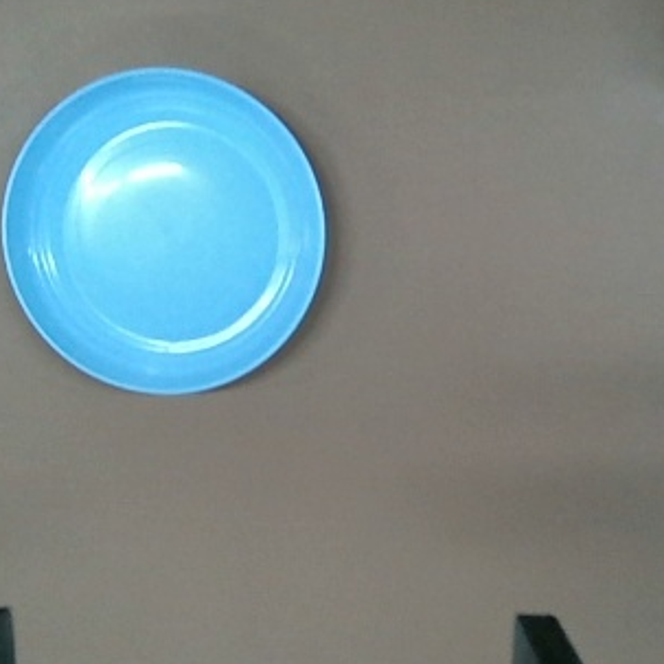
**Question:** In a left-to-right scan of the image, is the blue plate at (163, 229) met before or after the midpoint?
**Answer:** Before.

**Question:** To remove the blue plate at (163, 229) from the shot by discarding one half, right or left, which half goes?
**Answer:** Left.

